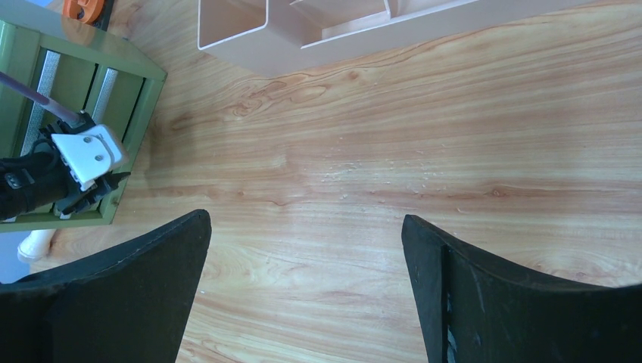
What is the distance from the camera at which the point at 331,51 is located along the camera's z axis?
0.292 m

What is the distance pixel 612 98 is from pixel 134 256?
0.894ft

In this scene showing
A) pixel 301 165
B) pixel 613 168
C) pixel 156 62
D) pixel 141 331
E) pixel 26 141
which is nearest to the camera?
pixel 141 331

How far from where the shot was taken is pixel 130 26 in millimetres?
532

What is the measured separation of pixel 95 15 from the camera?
577mm

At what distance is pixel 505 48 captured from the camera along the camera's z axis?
0.236 metres

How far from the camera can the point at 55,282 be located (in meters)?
0.068

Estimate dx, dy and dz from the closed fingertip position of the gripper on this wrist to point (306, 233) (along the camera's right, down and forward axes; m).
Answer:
(-0.005, 0.036, 0.176)

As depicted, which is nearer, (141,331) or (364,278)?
(141,331)

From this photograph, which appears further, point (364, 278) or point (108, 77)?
point (108, 77)

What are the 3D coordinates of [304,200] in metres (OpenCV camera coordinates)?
(-0.013, 0.021, 0.329)

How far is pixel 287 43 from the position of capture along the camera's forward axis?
0.900 feet

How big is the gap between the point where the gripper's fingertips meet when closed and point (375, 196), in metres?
0.149

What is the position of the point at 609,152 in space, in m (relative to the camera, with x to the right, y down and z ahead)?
(0.184, -0.017, 0.203)

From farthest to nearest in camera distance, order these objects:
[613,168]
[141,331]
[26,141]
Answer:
[26,141] → [613,168] → [141,331]

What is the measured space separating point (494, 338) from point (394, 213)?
0.209 metres

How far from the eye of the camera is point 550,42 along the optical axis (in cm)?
22.1

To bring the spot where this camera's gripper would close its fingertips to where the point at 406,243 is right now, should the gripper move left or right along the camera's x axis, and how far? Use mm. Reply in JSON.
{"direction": "right", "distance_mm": 44}

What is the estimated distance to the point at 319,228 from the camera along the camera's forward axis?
1.042 ft

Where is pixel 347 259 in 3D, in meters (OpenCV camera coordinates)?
(0.028, 0.074, 0.300)

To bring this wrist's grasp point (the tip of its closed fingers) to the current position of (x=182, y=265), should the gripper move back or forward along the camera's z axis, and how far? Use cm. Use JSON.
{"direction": "back", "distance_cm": 3.1}

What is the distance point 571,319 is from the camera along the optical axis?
0.049 meters

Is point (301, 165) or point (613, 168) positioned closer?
point (613, 168)

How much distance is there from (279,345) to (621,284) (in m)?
0.288

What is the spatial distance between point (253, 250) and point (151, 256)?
0.896ft

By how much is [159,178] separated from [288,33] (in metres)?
0.312

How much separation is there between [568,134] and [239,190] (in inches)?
12.19
